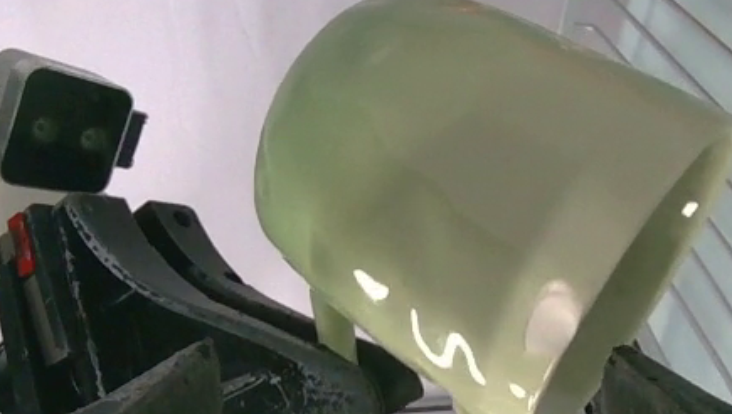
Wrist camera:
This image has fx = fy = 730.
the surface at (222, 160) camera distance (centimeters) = 65.5
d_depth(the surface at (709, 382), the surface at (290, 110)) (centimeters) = 23.9
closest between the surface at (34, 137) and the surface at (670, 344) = surface at (34, 137)
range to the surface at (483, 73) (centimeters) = 15.0
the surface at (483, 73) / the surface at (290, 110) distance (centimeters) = 4.5
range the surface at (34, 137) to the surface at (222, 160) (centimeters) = 40.1
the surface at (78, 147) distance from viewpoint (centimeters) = 26.7
